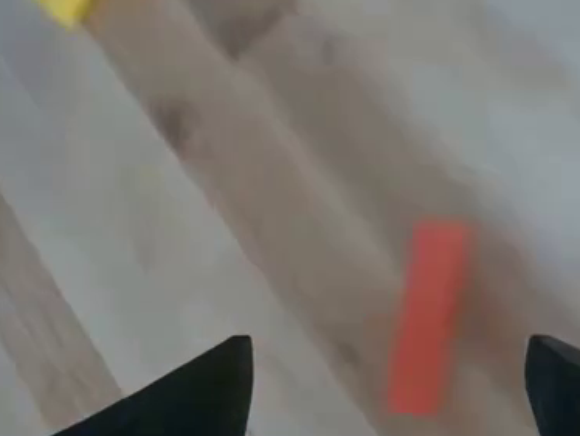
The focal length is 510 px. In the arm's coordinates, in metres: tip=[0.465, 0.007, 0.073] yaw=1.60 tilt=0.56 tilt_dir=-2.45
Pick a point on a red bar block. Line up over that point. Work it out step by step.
Red bar block: at (428, 315)
Spot straight below the gripper: (435, 347)
Error right in the picture ≈ -0.002 m
Error up in the picture ≈ 0.009 m
Picture right, in the arm's axes = (cos(yaw), sin(yaw)) = (cos(1.60), sin(1.60)) = (-0.029, 1.000)
Picture up, in the arm's axes = (-sin(yaw), cos(yaw)) = (-1.000, -0.029)
Move = error right · picture right + error up · picture up = -0.002 · (-0.029, 1.000) + 0.009 · (-1.000, -0.029) = (-0.009, -0.002) m
New position = tip + move = (0.465, 0.007) + (-0.009, -0.002) = (0.456, 0.005) m
Length of the move = √((-0.009)² + (-0.002)²) = 0.009 m
Lined up to begin with (within 0.02 m)? 0.009 < 0.02, so yes
